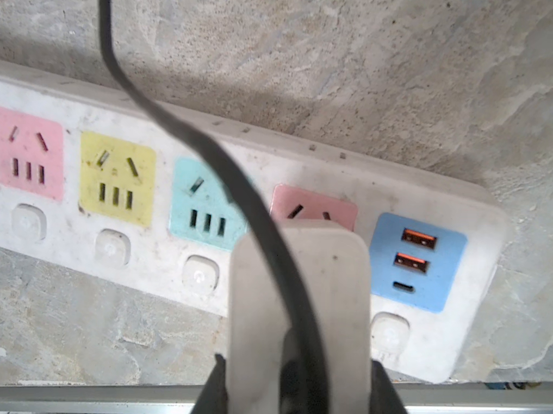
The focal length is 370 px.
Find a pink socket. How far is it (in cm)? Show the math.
Location: (312, 207)
Endpoints: (272, 201), (357, 213)
Size in the image = √((357 - 272)² + (213 - 201)²) = 86 px
Real size ≈ 3.4 cm
Distance from the camera = focal length · real size / size in the image = 370 · 3.4 / 86 = 14.6 cm
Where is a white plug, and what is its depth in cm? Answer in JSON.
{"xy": [332, 323], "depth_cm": 8.1}
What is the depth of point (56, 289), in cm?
21.7
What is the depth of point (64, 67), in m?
0.179
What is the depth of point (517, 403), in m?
0.185
